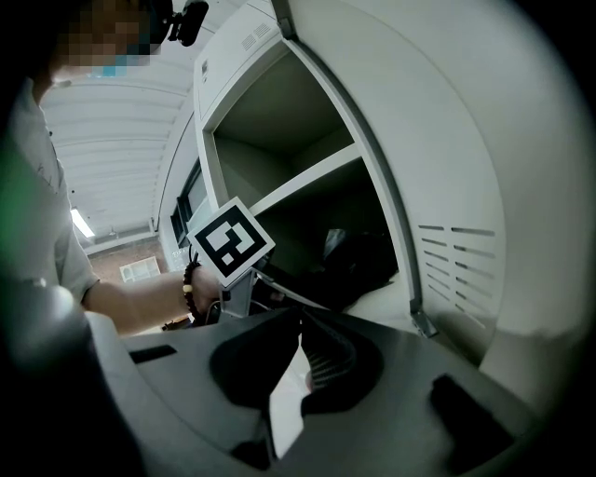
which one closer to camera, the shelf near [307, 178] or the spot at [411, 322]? spot at [411, 322]
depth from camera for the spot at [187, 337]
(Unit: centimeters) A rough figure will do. 4
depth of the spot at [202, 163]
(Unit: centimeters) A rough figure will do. 25
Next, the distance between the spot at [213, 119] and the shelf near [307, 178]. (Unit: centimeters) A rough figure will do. 25
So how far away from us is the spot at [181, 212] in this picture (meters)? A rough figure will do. 2.23
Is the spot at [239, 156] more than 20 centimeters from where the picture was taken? Yes.
